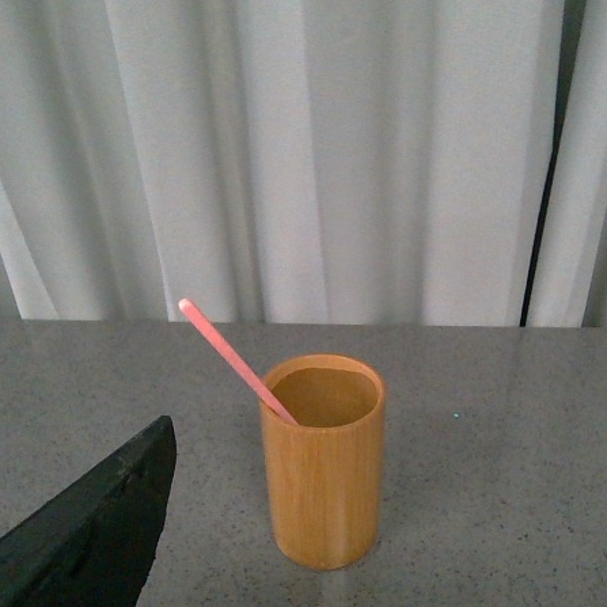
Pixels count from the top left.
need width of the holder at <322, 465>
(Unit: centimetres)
7.4 centimetres

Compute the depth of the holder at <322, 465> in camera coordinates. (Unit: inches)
12.6 inches

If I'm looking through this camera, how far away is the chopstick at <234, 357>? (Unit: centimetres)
30.1 centimetres

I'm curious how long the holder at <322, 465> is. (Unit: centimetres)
14.8 centimetres

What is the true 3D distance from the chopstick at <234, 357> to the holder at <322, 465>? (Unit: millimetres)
84 millimetres

